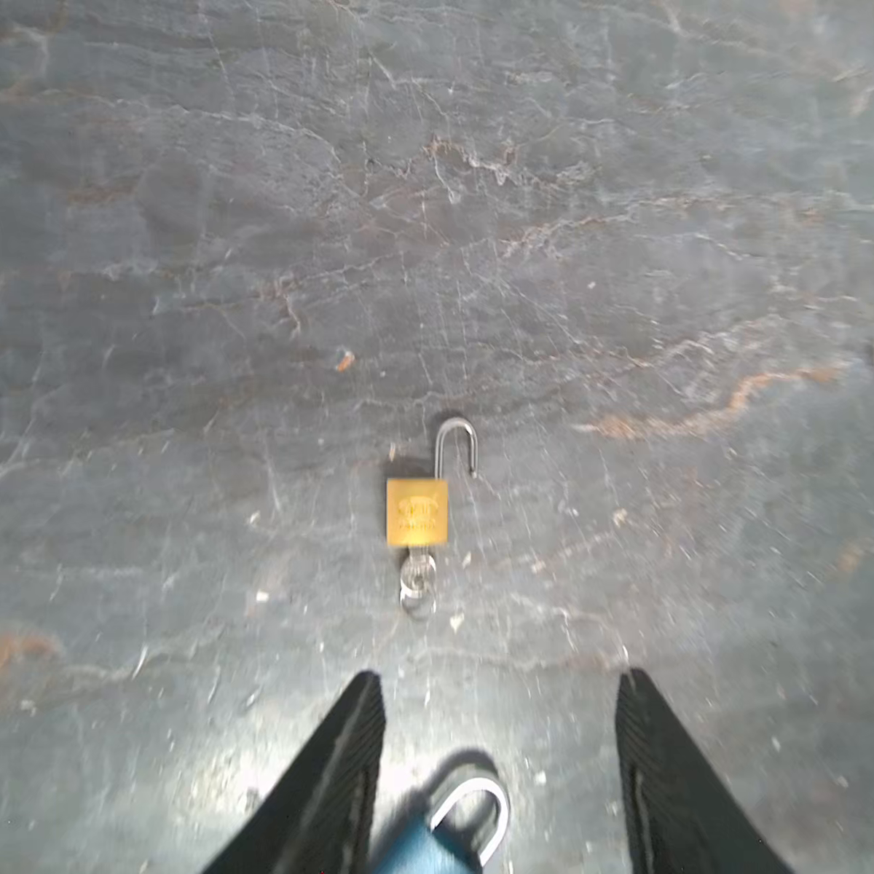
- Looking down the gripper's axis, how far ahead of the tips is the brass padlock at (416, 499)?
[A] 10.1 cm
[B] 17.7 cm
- A
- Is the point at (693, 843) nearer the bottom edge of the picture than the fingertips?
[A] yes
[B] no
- A
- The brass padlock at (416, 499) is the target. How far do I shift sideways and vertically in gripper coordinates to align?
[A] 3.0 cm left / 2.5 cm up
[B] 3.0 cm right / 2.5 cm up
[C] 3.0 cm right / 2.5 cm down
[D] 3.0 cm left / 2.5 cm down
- D
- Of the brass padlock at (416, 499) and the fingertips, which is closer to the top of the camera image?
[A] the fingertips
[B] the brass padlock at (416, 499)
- B
